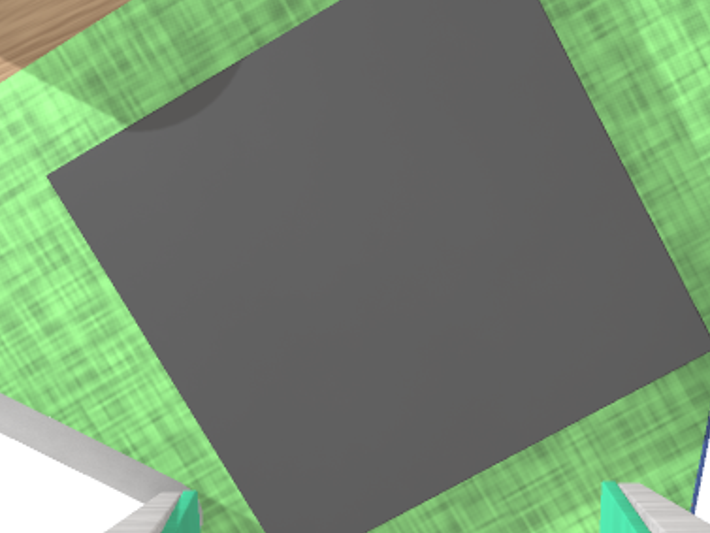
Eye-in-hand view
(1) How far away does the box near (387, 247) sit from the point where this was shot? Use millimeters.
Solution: About 259 millimeters from the camera.
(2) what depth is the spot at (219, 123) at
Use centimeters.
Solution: I'd estimate 25.7 centimeters.
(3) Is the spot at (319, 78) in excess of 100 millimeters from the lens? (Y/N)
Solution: Y
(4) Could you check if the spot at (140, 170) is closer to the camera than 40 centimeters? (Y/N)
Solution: Y
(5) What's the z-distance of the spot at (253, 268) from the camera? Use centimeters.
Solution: Close to 26.2 centimeters.
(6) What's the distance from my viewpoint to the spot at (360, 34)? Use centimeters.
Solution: Looks like 25.3 centimeters.
